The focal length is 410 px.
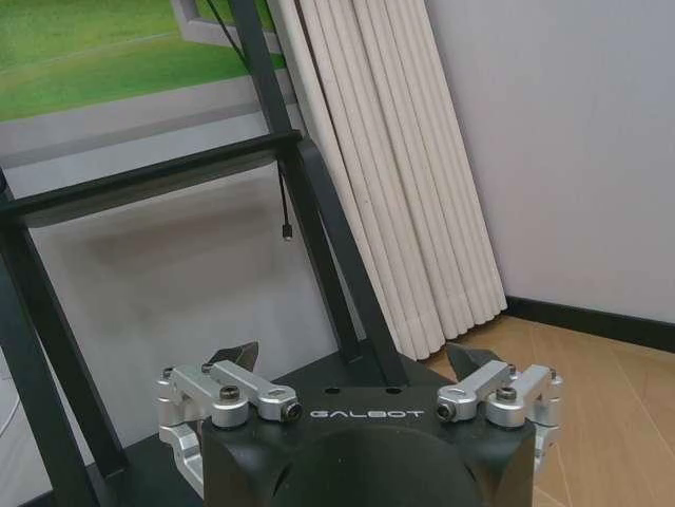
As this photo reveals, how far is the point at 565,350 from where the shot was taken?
88.6 cm

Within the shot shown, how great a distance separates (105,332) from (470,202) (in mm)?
883

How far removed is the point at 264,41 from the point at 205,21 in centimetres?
19.7

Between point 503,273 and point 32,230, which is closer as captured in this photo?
point 32,230

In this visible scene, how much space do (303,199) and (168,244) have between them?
0.31 metres

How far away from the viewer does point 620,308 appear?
843 millimetres

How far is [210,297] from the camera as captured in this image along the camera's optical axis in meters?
0.93

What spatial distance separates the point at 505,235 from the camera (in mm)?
1036

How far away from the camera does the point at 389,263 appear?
3.092ft

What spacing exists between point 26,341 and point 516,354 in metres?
0.92

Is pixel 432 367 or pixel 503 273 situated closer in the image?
pixel 432 367

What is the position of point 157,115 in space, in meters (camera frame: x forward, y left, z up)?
(0.872, 0.371, 0.300)

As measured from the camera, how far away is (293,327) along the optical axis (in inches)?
40.06

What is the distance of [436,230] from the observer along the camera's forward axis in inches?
39.03

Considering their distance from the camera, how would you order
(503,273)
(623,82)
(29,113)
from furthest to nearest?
1. (503,273)
2. (29,113)
3. (623,82)

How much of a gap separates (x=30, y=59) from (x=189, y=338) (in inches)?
24.70

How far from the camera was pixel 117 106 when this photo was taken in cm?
84.1

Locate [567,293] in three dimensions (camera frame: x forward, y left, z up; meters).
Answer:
(0.940, -0.539, -0.083)

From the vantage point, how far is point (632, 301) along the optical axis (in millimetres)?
818

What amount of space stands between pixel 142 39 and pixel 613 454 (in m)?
1.12

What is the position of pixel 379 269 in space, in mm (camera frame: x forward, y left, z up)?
(932, -105, -29)

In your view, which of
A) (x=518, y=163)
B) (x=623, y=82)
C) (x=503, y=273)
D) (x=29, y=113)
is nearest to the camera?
(x=623, y=82)
